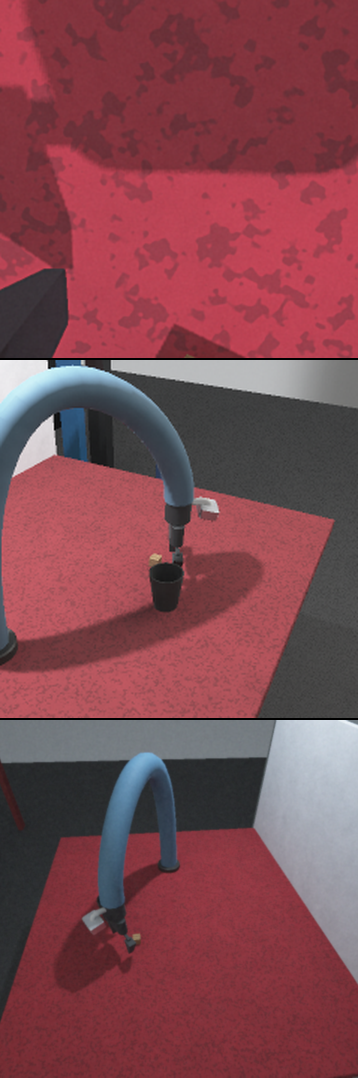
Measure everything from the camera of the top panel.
distance camera to the surface at column 34, row 159: 0.144 meters
spatial distance the surface at column 260, row 349 to the surface at column 58, row 155: 0.078 meters
viewer distance to the surface at column 211, row 264: 0.148 meters
the surface at column 134, row 349 or the surface at column 50, row 63 in front: the surface at column 50, row 63
the surface at column 157, row 88 depth (from camera): 0.136 meters
estimated depth of the surface at column 260, row 349: 0.154 meters
camera range to the surface at column 58, row 155: 0.143 meters
